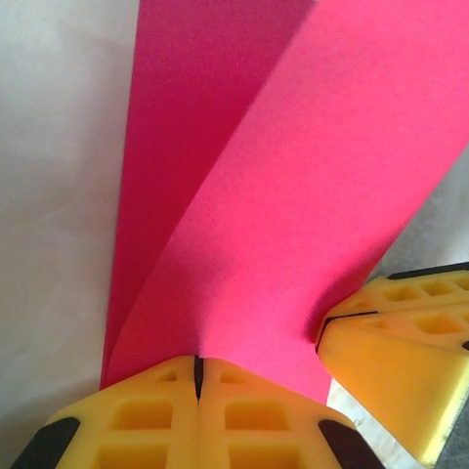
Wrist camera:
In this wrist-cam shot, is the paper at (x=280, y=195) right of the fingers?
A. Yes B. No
A
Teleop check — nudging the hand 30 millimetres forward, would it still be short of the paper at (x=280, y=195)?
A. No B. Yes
A
